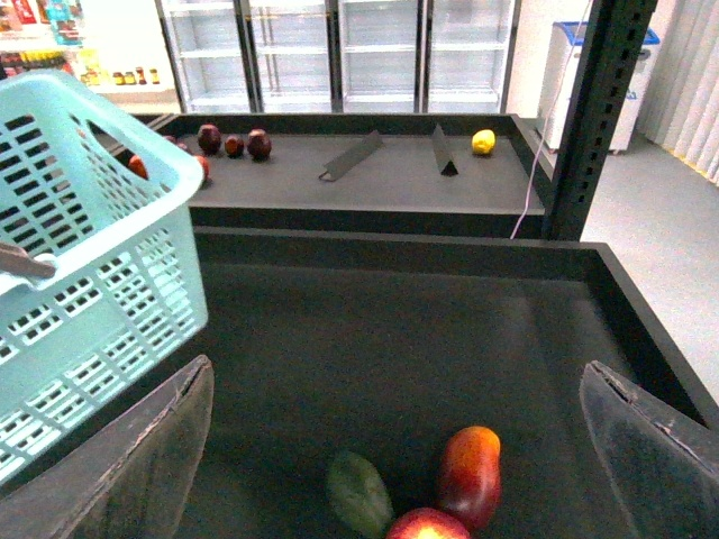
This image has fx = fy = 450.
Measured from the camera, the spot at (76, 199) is 477 mm away.
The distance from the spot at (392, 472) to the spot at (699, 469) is 468 mm.
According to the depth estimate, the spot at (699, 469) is 69 mm from the camera.
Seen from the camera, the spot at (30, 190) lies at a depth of 453 mm.
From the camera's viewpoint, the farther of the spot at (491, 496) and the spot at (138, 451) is the spot at (491, 496).
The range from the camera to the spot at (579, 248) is 777 mm.
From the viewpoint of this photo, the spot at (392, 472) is 496 mm away.
